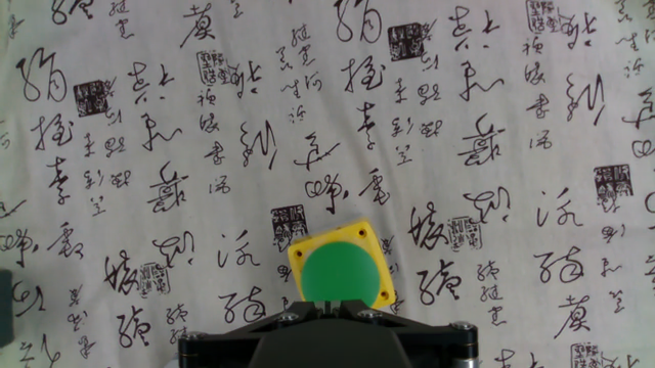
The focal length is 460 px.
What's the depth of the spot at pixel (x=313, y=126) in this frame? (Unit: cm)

about 42.4 cm

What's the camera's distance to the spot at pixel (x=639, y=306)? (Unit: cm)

about 41.4 cm

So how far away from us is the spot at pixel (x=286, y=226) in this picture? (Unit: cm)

about 43.2 cm

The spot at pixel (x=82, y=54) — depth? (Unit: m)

about 0.433 m

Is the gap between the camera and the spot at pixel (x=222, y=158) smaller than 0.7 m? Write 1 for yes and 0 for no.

1

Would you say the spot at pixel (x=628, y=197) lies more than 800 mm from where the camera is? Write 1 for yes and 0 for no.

0

